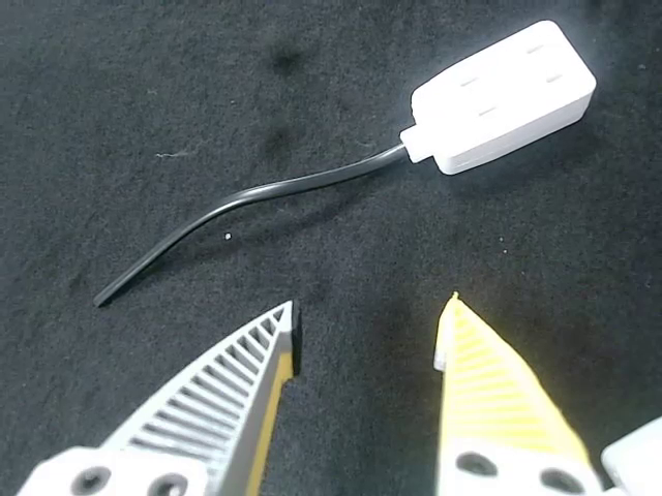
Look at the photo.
The distance from the camera to the white outlet socket located at (502, 94) is 6 inches.
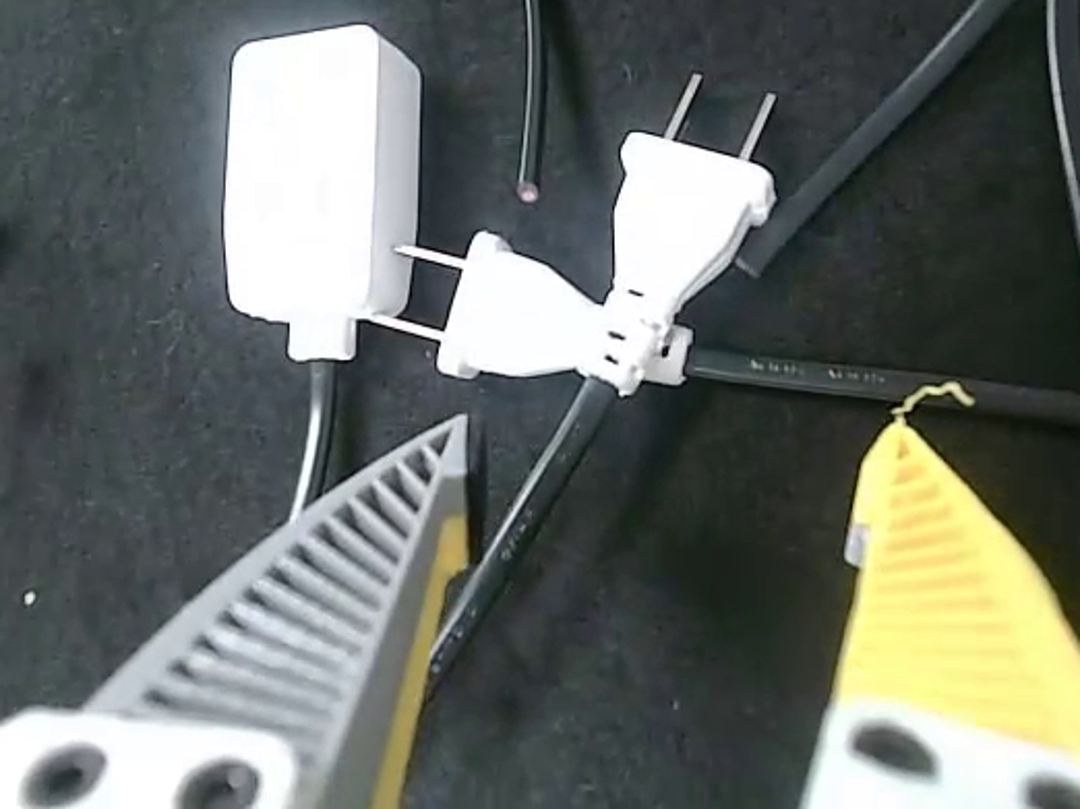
The distance from the camera to the white outlet block located at (325, 178) is 6 inches.
